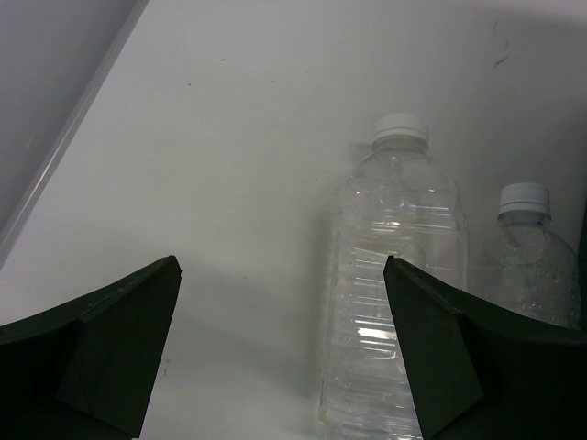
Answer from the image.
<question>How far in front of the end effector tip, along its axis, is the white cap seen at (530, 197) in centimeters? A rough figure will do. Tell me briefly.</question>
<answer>Around 8 centimeters to go.</answer>
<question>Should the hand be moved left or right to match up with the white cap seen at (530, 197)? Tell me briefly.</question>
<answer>Right.</answer>
